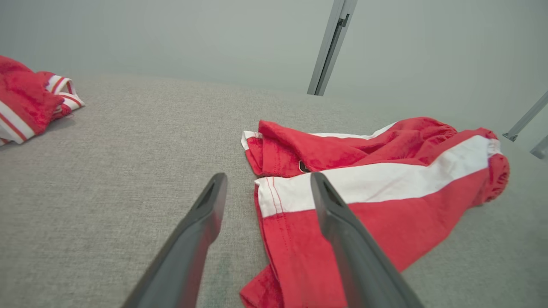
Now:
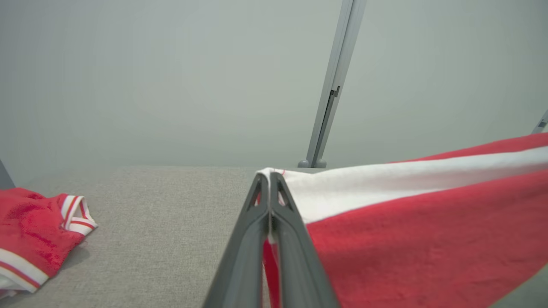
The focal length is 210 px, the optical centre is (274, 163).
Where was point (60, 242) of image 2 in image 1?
[44, 100]
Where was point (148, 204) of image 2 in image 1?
[135, 95]
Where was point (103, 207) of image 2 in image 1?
[91, 94]
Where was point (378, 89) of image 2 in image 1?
[390, 22]
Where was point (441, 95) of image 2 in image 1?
[457, 38]
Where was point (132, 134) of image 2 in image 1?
[126, 53]
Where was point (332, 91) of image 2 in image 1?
[340, 20]
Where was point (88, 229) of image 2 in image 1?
[75, 104]
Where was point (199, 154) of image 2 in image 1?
[196, 81]
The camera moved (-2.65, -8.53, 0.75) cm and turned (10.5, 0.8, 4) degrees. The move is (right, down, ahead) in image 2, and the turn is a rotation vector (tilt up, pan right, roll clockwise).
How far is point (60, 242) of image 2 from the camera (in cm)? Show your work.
Match in image 1: (44, 100)
Lens distortion: too large to triangulate
Estimated depth: about 18.7 cm
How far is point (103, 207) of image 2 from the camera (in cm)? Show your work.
Match in image 1: (91, 94)
Lens distortion: too large to triangulate
Estimated depth: about 27.7 cm
